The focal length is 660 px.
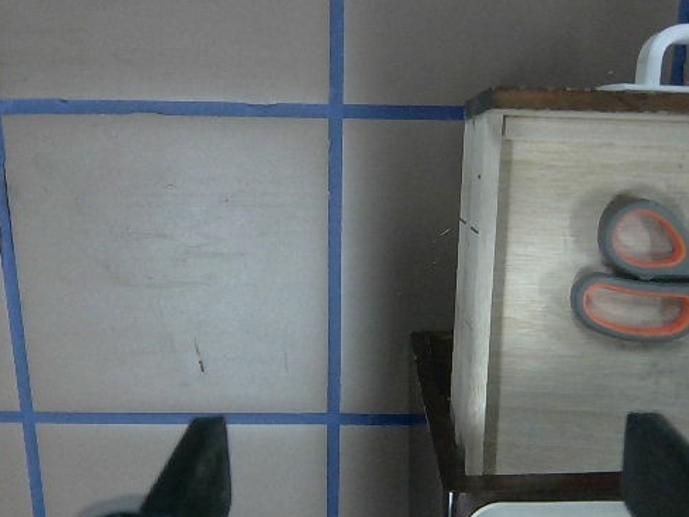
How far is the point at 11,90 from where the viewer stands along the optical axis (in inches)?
18.18

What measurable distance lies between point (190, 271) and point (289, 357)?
97mm

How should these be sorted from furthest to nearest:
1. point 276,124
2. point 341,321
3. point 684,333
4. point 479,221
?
1. point 341,321
2. point 276,124
3. point 684,333
4. point 479,221

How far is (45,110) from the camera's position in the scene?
464 millimetres

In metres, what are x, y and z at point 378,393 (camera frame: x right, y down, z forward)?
(0.026, 0.105, 0.509)

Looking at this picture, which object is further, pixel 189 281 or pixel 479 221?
pixel 189 281

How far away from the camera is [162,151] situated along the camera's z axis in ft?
1.54

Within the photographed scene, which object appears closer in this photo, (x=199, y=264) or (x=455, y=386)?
(x=455, y=386)

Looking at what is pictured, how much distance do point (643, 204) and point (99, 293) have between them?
14.79 inches

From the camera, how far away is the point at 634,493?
134 mm

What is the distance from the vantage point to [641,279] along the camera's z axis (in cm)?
35.6

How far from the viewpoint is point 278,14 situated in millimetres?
445

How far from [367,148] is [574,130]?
0.17 meters

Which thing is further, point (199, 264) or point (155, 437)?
point (155, 437)

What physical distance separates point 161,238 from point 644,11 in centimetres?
37.2

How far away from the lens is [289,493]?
531 millimetres

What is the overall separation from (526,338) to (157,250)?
0.893ft

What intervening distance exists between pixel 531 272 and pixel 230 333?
9.52 inches

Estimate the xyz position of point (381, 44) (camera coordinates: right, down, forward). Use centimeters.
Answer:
(2.5, -14.6, 44.7)

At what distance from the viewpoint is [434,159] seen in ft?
1.53

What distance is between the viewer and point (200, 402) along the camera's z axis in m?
0.51

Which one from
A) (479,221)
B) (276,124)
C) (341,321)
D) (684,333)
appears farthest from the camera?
(341,321)

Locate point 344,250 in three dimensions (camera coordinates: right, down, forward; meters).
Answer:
(0.000, -0.006, 0.483)
